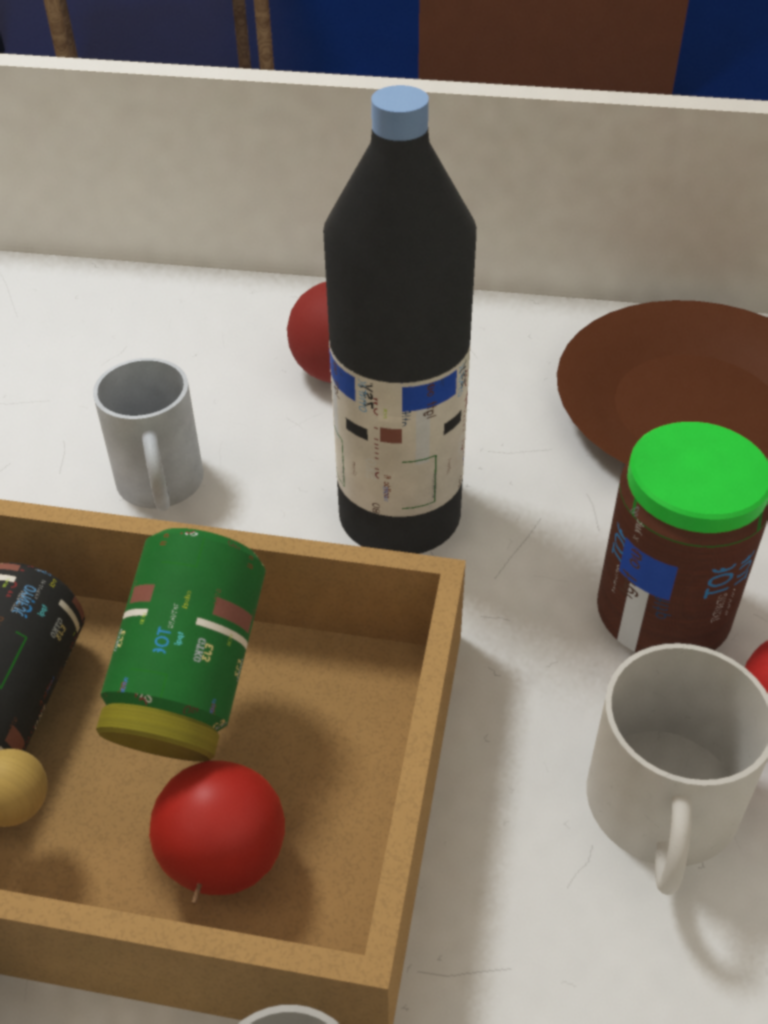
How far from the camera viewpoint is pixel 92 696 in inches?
27.96

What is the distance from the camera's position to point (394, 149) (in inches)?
23.73

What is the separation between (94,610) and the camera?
0.758m

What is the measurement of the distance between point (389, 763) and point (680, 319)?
47.8 cm

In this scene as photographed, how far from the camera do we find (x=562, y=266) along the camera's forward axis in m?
0.978

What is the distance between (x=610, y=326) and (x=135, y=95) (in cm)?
42.9

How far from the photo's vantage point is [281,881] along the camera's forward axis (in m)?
0.625

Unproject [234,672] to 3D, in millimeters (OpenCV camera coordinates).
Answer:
(-80, 86, 612)

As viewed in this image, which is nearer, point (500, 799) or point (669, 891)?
point (669, 891)

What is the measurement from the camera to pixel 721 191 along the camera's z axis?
2.974 ft

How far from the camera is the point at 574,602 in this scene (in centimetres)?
76.2

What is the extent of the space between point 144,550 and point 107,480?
0.234 metres

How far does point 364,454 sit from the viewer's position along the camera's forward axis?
73.1 centimetres

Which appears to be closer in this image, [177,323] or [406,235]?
[406,235]

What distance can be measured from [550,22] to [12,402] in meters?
1.885

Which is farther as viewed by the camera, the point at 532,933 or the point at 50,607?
the point at 50,607

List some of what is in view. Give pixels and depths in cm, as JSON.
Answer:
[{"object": "plate", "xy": [667, 373], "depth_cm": 92.0}, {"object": "mug", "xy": [682, 736], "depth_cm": 68.5}]

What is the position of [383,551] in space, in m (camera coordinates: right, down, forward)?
(0.000, 0.024, 0.695)
